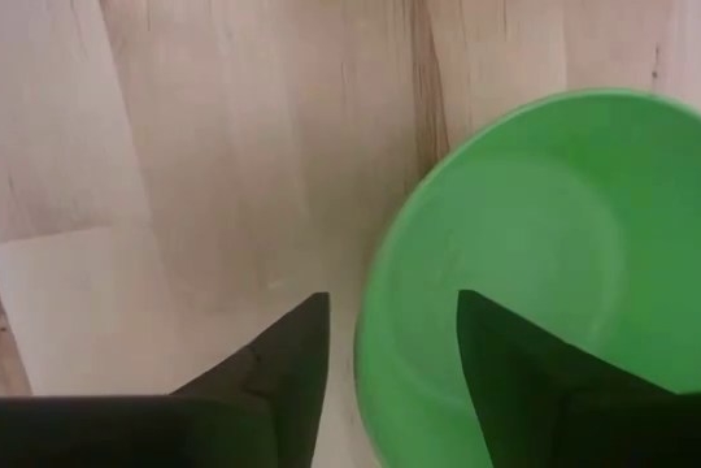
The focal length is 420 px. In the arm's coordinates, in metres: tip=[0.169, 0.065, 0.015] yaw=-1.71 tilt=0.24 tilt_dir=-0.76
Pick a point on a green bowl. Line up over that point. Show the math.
Green bowl: pixel (592, 213)
Spot straight below the gripper: (383, 286)
Gap right in the picture ≈ 0.073 m
Gap up in the picture ≈ 0.021 m
Picture right, in the arm's axes = (cos(yaw), sin(yaw)) = (cos(-1.71), sin(-1.71)) = (-0.139, -0.990)
Picture up, in the arm's axes = (-sin(yaw), cos(yaw)) = (0.990, -0.139)
Move = gap right × picture right + gap up × picture up = 0.073 × (-0.139, -0.990) + 0.021 × (0.990, -0.139) = (0.011, -0.075) m
Target = tip + move = (0.169, 0.065) + (0.011, -0.075) = (0.180, -0.010) m
Length of the move = √(0.011² + (-0.075)²) = 0.076 m
Lined up before the move (within 0.02 m)? 0.076 ≥ 0.02, so no
